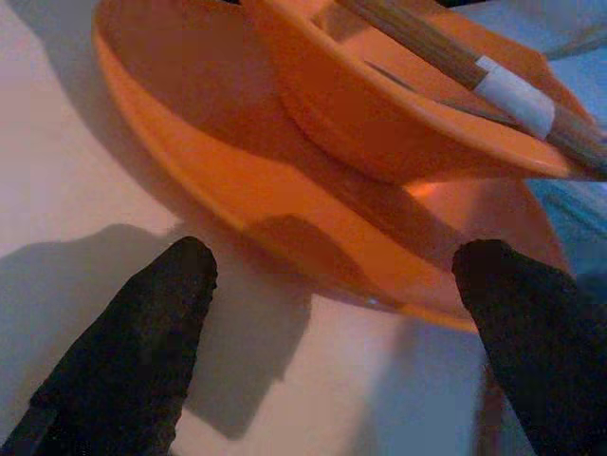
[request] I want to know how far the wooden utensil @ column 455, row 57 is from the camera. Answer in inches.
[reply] 3.9
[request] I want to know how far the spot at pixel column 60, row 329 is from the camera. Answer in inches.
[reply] 3.5
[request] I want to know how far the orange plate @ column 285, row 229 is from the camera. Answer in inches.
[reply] 4.9
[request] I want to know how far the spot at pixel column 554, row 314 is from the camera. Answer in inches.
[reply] 2.6
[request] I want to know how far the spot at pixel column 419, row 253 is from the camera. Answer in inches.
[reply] 5.9
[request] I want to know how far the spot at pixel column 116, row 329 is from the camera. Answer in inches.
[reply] 2.6
